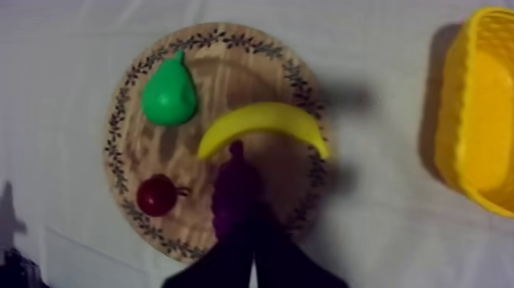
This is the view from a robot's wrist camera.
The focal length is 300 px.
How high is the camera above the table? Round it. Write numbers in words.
thirty-five centimetres

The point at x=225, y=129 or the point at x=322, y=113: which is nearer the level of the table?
the point at x=322, y=113

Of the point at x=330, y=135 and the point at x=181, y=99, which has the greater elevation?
the point at x=181, y=99

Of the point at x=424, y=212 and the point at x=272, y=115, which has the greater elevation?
the point at x=272, y=115

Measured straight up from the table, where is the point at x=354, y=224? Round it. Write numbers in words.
zero centimetres

